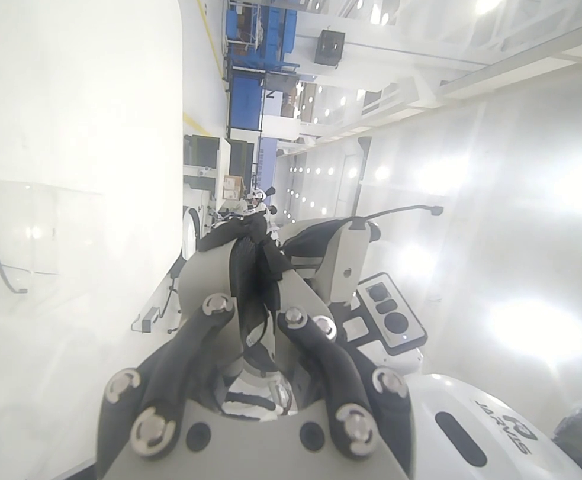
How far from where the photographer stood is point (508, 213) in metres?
4.020

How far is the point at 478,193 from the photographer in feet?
14.367

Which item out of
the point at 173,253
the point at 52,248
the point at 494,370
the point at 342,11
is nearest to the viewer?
the point at 52,248

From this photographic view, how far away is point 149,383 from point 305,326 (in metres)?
0.051

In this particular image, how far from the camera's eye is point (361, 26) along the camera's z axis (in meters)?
4.800

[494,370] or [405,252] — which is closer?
[494,370]

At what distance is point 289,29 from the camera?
4.714 meters

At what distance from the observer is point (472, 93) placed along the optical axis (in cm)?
453.5

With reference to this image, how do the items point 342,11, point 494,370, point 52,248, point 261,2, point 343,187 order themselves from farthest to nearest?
point 343,187
point 342,11
point 261,2
point 494,370
point 52,248

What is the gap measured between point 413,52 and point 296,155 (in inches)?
127.60

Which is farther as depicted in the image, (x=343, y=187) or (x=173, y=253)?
(x=343, y=187)

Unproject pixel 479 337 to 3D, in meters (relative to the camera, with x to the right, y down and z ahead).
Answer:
(2.707, 1.443, 4.150)

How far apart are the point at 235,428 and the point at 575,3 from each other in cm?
560.0

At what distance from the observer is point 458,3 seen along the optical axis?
446.4 cm

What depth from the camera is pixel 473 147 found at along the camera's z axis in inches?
177.76

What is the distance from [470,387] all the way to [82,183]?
0.606m

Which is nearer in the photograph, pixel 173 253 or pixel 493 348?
pixel 173 253

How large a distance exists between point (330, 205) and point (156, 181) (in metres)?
6.942

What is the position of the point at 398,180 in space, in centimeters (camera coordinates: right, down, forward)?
(209.5, -116.5, 561.5)

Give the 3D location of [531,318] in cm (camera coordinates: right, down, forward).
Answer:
(300.2, 101.5, 369.1)

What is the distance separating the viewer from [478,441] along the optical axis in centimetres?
34.5

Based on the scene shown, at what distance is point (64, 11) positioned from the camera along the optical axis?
0.233 meters
